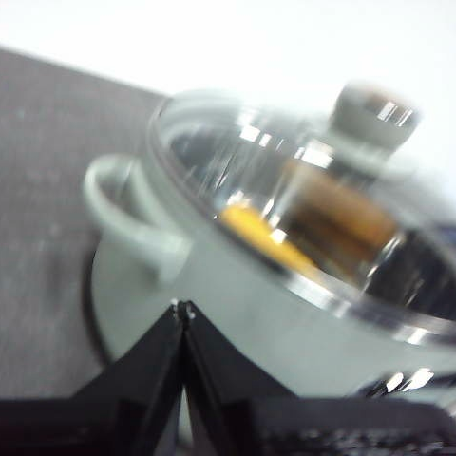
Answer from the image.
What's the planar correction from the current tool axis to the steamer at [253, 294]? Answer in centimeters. You'd move 3 cm right and 2 cm down.
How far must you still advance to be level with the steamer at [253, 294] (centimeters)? Looks like 5 cm.
